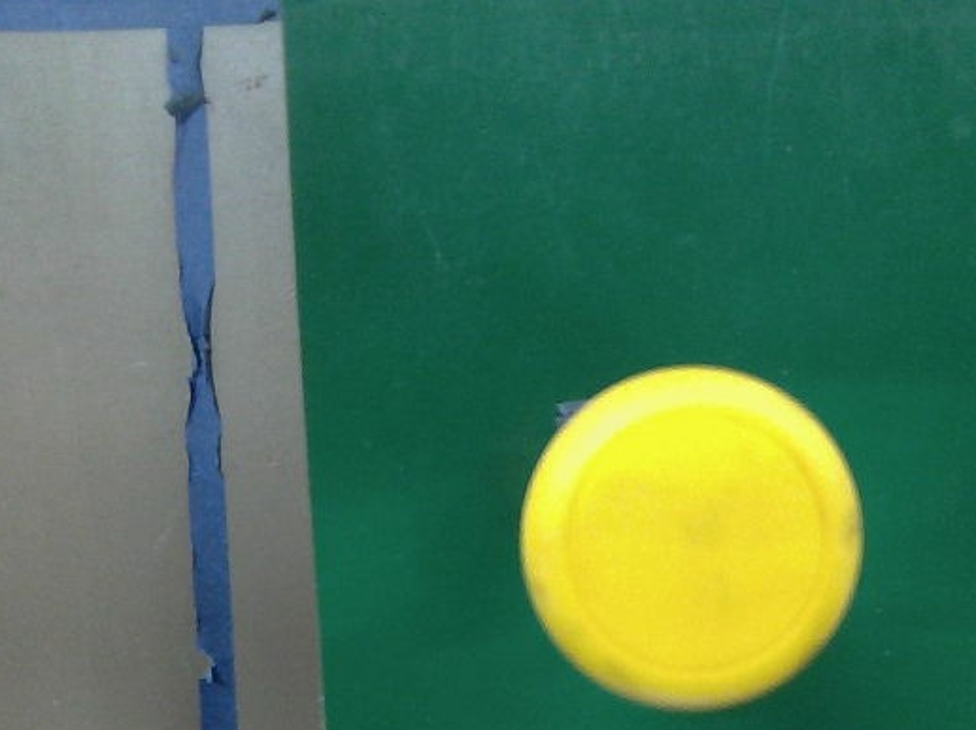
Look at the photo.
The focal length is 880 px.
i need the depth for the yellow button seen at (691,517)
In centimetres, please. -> Estimated at 12.8cm.
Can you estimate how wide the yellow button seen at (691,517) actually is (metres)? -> Just about 0.051m.
